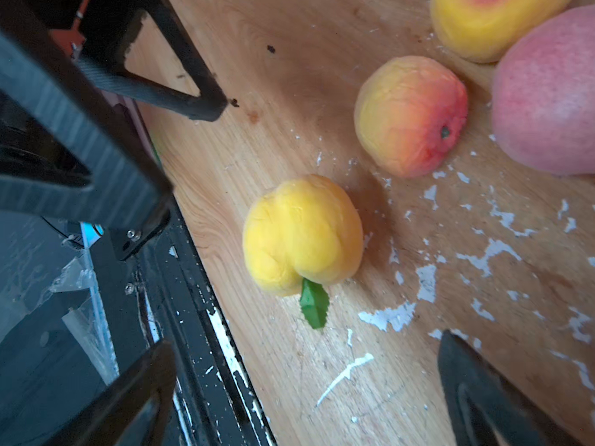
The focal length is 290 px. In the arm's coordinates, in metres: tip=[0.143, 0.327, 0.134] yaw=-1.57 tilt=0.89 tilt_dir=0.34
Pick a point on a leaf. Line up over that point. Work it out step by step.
Leaf: at (315, 305)
Spot straight below the gripper: (375, 328)
Error right in the image: about -0.024 m
Error up in the image: about 0.014 m
Image right, in the arm's axes = (cos(yaw), sin(yaw)) = (cos(-1.57), sin(-1.57)) = (0.001, -1.000)
Image up, in the arm's axes = (-sin(yaw), cos(yaw)) = (1.000, 0.001)
Move = error right * image right + error up * image up = -0.024 * (0.001, -1.000) + 0.014 * (1.000, 0.001) = (0.014, 0.024) m
Target = tip + move = (0.143, 0.327) + (0.014, 0.024) = (0.157, 0.351) m
Length of the move = sqrt(0.014^2 + 0.024^2) = 0.028 m
Lined up before moving (within 0.02 m)? 0.028 >= 0.02, so no
